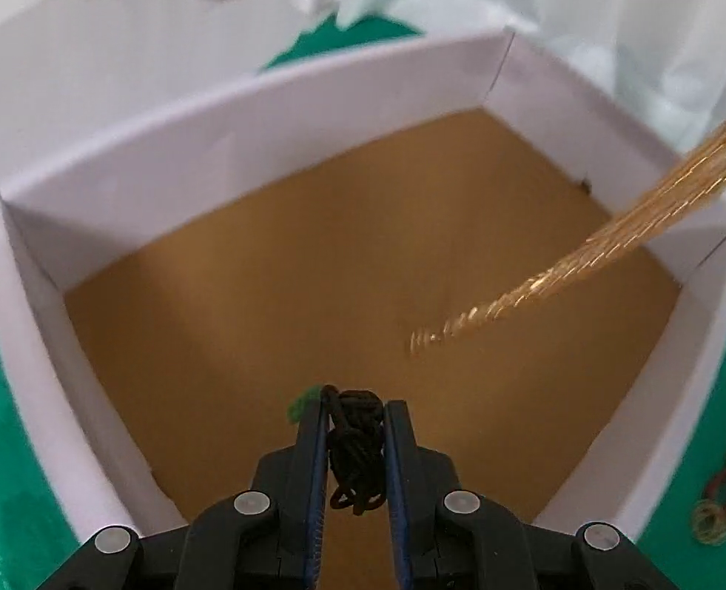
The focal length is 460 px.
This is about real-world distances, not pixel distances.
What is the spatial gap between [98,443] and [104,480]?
0.029 m

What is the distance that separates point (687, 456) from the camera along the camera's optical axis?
0.900 feet

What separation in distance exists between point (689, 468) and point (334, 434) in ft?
1.047

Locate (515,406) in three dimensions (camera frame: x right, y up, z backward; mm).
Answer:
(97, -71, -274)

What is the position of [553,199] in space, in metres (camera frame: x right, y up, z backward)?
(0.180, 0.090, -0.400)

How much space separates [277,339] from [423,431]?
10.2 cm

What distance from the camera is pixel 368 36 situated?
527 millimetres

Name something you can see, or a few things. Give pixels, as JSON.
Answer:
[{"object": "blurred gold chain", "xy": [548, 275]}, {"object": "white-walled box", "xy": [23, 267]}]

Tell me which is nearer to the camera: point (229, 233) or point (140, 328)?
point (140, 328)

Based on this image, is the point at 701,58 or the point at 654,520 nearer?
the point at 654,520

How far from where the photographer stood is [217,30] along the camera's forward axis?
51.0 centimetres

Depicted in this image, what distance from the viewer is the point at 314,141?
0.334 meters

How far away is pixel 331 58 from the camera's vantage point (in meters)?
0.286

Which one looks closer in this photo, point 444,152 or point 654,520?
point 654,520

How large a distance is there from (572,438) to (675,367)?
0.082m

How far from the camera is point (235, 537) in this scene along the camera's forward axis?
0.216ft

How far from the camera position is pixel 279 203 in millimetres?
328

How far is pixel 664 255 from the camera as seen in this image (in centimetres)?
38.3
